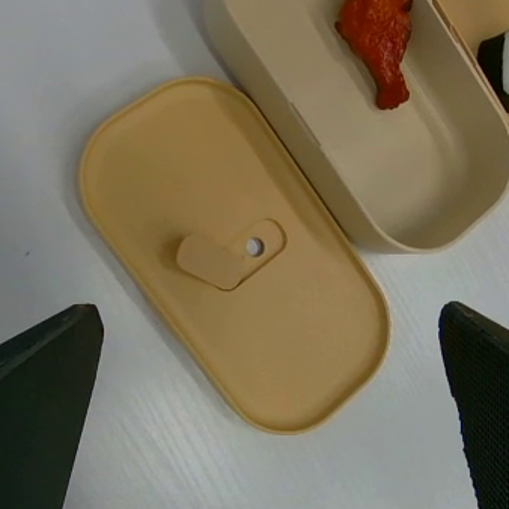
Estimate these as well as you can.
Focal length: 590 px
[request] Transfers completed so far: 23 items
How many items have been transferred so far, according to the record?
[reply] According to the record, 23 items have been transferred so far.
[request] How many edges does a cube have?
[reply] A cube has twelve edges.
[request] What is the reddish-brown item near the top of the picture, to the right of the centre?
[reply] A chicken drumstick, possibly a toy
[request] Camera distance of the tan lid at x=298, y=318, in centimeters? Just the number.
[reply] 30.8
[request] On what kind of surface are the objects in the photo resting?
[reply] The objects are resting on a smooth, whitish surface.
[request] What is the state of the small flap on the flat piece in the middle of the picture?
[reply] Open and raised
